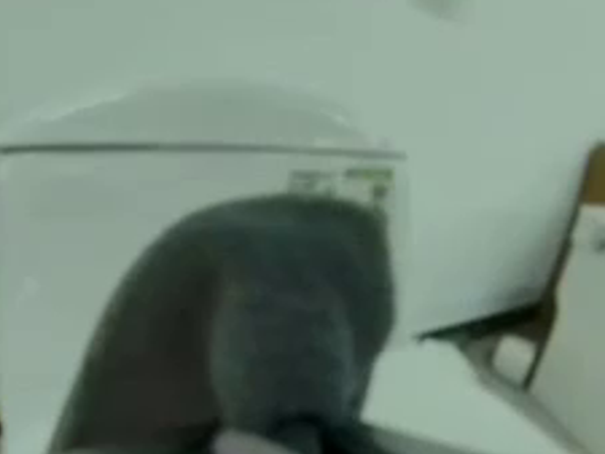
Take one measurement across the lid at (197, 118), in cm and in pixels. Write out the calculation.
Actual size ~ 5.2 cm
Edge pixels: (197, 149), (198, 82)
Apparent size = sqrt((198 - 197)**2 + (149 - 82)**2) = 67 px
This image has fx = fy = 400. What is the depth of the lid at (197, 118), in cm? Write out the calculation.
Depth = focal length * actual size / apparent size = 400 * 5.2 / 67 = 31.0 cm
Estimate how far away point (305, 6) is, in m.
0.574
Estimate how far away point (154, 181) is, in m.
0.296
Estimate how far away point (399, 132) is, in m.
0.727
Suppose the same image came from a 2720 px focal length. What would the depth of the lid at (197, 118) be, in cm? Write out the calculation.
Depth = focal length * actual size / apparent size = 2720 * 5.2 / 67 = 211.1 cm
